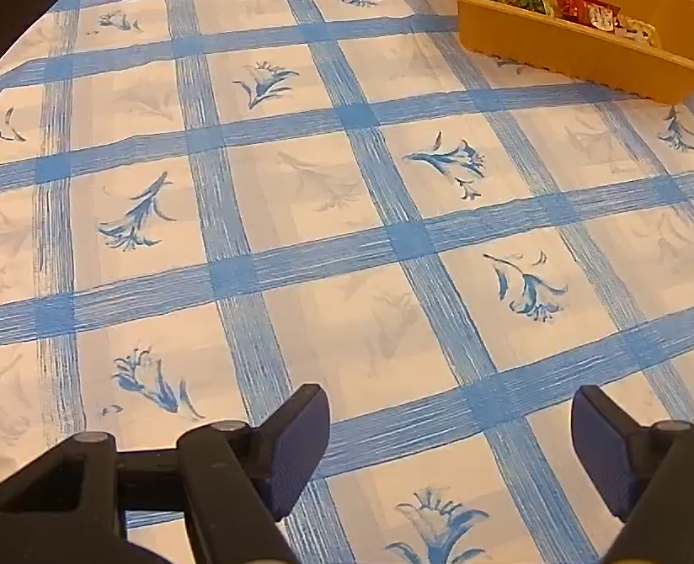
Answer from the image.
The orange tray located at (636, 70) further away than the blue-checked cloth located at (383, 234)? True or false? True
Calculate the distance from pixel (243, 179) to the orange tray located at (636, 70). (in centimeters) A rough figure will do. It comes to 35 centimeters.
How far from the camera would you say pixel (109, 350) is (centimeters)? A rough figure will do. Approximately 33 centimeters.
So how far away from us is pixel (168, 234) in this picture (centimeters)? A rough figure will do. Around 38 centimeters.
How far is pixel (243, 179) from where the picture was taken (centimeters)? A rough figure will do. Its depth is about 41 centimeters.
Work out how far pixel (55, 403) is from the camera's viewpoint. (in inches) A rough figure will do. 12 inches.
